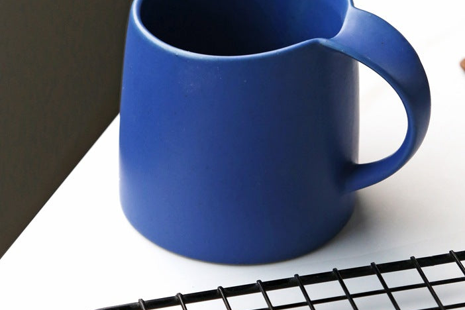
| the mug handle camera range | 0.45 m |
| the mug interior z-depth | 0.53 m |
